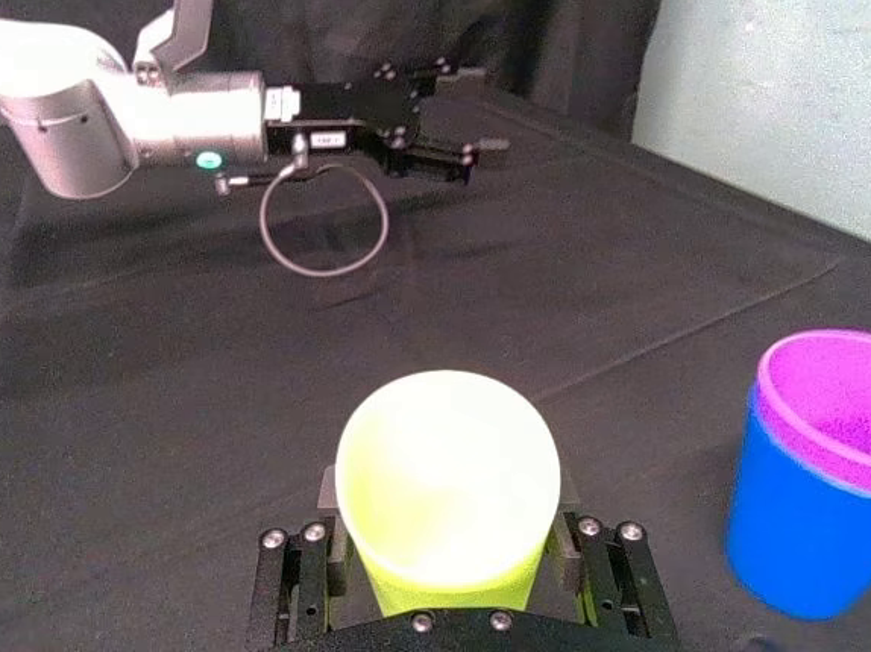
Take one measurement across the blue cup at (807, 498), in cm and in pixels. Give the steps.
Actual size ≈ 10.5 cm
Opposite edges: (807, 334), (807, 617)
Apparent size = 617 - 334 = 283 px
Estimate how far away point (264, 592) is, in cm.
14.3
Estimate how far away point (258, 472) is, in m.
0.295
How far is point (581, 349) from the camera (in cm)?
35.8
